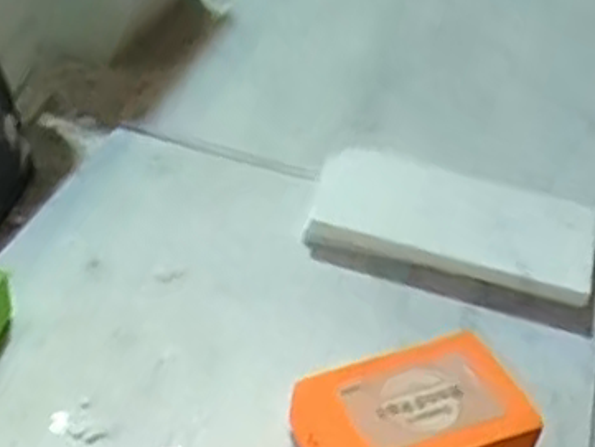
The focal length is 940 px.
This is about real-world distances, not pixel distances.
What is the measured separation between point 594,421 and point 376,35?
509 mm

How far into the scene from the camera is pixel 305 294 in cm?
50.0

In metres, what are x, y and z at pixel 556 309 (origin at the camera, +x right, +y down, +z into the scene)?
(0.137, 0.045, 0.495)

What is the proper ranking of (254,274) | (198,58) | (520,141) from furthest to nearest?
(520,141), (198,58), (254,274)

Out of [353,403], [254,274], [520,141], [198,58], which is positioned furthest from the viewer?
[520,141]

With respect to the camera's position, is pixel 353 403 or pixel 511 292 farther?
pixel 511 292

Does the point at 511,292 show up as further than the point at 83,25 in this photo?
No

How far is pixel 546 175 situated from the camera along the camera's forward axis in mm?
802

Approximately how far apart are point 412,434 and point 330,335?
0.104 meters

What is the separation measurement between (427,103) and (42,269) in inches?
18.33

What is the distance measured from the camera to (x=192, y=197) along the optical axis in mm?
569

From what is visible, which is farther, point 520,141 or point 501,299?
point 520,141

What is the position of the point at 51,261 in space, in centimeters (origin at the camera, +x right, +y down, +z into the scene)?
(-12.7, 2.0, 48.5)

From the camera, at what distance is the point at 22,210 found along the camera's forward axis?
0.535 metres

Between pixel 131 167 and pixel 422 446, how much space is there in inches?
11.21

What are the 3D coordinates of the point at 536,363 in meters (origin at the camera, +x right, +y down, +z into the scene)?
(0.122, 0.071, 0.476)

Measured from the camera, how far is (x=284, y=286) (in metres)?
0.505

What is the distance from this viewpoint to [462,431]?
0.386 meters

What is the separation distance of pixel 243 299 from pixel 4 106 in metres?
0.173

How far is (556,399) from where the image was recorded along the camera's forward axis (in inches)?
18.14

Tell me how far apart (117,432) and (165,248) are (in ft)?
0.465

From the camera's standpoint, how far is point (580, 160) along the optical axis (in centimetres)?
75.3

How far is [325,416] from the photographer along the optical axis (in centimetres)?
39.0
